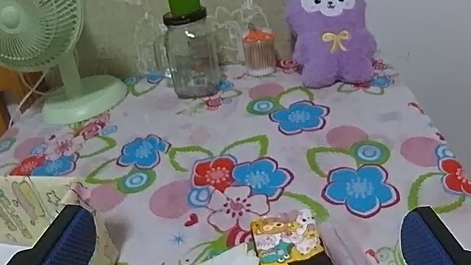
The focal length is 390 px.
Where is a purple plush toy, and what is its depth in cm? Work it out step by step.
Location: (325, 11)
Opposite edges: (294, 32), (364, 20)
Span in pixels = √((364 - 294)² + (32 - 20)²) = 71 px
Actual span ≈ 12.0 cm
Depth = focal length × actual span / span in pixels = 390 × 12.0 / 71 = 65.9 cm
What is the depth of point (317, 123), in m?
0.520
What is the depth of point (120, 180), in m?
0.459
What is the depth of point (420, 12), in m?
0.707
